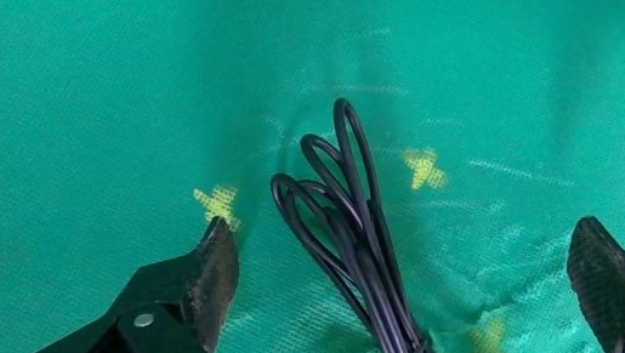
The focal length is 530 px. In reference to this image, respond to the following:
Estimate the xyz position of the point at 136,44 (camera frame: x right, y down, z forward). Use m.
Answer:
(-0.051, -0.039, 0.163)

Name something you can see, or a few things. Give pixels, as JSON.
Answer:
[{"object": "thin black cord", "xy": [358, 234]}]

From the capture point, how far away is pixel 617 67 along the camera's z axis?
0.182 meters

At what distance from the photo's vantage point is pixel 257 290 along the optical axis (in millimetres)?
156

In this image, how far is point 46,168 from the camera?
0.509 ft

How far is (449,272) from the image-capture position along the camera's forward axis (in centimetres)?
16.2

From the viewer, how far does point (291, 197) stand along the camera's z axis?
16.0cm

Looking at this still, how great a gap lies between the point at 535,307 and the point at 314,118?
3.68 inches

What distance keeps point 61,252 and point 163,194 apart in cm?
3.1

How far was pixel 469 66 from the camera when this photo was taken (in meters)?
0.175

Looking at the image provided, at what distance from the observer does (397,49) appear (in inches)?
6.81

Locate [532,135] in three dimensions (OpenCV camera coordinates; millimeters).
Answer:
(75, -14, 174)

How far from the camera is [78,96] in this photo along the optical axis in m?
0.159

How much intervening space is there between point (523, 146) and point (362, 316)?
0.257 feet
